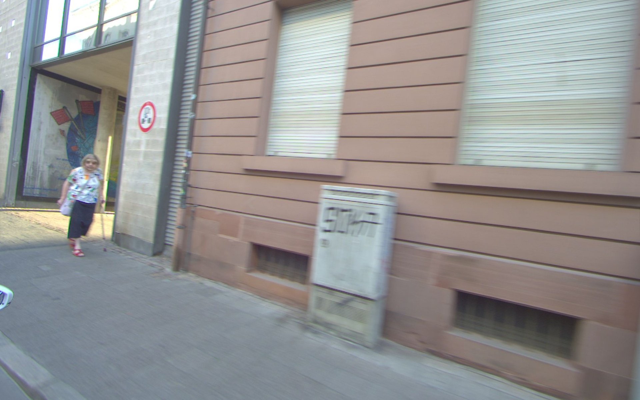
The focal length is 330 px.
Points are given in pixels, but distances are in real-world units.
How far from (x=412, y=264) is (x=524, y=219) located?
3.61 feet

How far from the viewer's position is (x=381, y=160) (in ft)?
12.2

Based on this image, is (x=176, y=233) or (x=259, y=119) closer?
(x=259, y=119)

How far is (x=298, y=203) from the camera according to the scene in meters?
4.29

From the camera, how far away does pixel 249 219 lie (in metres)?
4.65

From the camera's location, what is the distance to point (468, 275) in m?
3.17

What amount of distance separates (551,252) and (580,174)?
31.0 inches

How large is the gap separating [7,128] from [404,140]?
12.4m

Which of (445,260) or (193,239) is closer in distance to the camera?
(445,260)

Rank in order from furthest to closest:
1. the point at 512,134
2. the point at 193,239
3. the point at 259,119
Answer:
the point at 193,239
the point at 259,119
the point at 512,134

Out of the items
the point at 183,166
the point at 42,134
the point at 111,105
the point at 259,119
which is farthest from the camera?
the point at 111,105

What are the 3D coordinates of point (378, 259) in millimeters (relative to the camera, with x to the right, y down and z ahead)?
(571, 484, 3281)

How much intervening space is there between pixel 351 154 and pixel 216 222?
2.37m

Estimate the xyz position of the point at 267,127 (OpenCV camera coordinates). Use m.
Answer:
(-0.79, -1.15, 4.87)

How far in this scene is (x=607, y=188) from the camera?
2.66m

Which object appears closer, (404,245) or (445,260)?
(445,260)

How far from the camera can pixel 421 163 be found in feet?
11.5

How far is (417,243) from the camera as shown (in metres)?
3.47

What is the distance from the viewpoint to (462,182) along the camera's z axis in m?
3.22

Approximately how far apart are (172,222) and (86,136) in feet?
26.9

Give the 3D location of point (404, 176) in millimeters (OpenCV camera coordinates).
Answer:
(904, -341, 3580)

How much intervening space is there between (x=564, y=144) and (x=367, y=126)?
1920mm

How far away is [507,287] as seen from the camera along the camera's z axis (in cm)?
298
